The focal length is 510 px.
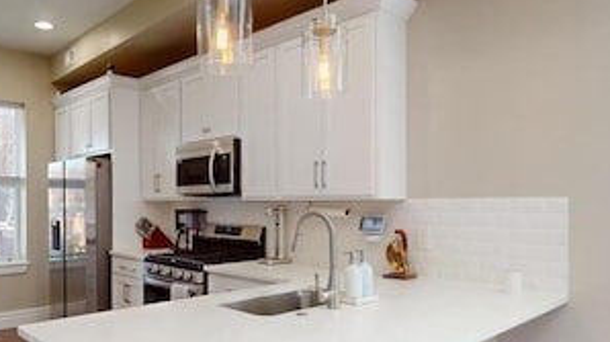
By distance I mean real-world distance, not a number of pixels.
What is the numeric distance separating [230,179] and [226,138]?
0.98 ft

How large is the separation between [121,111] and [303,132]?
194 cm

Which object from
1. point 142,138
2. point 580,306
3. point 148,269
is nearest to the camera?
point 580,306

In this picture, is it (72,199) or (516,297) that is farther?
(72,199)

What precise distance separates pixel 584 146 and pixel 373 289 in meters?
1.12

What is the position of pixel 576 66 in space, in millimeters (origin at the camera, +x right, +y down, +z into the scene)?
(1162, -448, 2506)

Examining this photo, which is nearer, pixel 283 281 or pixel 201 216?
pixel 283 281

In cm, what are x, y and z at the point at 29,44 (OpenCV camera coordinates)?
(-267, -122, 470)

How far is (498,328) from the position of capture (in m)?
1.89

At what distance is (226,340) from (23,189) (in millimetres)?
4346

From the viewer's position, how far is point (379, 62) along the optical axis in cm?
283

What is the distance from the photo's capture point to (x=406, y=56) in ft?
9.93

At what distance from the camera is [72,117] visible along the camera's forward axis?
4747 millimetres

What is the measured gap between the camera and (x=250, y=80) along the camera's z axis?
341 centimetres

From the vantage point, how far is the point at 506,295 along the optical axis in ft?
7.99

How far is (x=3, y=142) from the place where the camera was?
489 centimetres

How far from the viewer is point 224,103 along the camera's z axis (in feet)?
11.8

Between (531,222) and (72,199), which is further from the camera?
(72,199)

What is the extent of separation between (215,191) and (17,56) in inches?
116

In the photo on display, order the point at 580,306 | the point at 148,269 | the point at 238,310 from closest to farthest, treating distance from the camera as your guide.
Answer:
the point at 238,310
the point at 580,306
the point at 148,269

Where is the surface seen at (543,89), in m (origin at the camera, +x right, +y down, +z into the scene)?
(1.07, -0.37, 2.59)

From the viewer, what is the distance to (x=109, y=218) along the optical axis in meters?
4.09

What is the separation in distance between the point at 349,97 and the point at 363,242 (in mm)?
871
